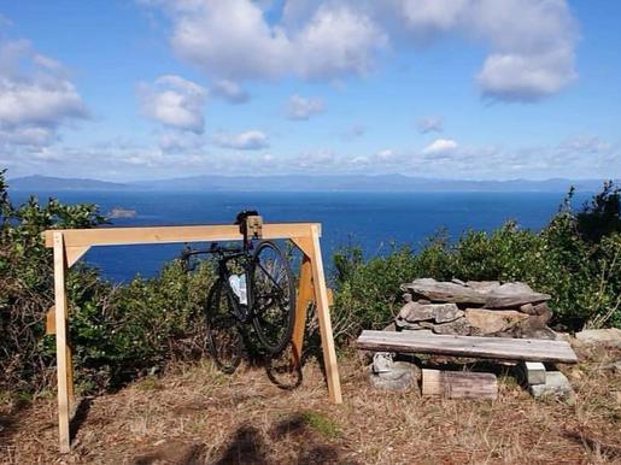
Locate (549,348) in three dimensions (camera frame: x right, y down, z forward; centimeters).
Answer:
(215, 105, 459)

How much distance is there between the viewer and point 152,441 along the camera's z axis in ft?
12.9

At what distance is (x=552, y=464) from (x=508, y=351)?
127cm

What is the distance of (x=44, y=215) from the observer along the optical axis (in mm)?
5463

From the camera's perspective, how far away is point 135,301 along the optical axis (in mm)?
5398

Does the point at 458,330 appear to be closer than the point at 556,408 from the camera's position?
No

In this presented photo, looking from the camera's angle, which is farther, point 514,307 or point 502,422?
point 514,307

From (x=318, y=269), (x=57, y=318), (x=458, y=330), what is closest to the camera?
(x=57, y=318)

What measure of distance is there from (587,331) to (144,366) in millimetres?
5038

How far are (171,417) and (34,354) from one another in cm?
144

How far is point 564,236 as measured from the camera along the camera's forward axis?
759cm

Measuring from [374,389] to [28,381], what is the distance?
10.1 feet

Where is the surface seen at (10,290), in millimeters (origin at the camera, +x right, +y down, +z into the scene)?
(-2574, 503, 4689)

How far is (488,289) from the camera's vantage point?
5877 millimetres

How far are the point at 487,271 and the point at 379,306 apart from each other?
148 centimetres

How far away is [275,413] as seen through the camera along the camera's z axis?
433 cm

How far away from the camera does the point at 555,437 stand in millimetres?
3755

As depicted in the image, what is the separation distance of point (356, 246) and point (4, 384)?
18.9ft

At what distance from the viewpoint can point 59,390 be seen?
12.4 feet

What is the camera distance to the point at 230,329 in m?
5.55

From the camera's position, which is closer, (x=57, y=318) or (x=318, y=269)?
(x=57, y=318)

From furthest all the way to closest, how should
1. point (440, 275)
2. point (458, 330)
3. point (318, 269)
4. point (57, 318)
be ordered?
1. point (440, 275)
2. point (458, 330)
3. point (318, 269)
4. point (57, 318)

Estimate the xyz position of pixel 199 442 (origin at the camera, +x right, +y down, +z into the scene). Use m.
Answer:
(-0.80, 1.53, 3.87)
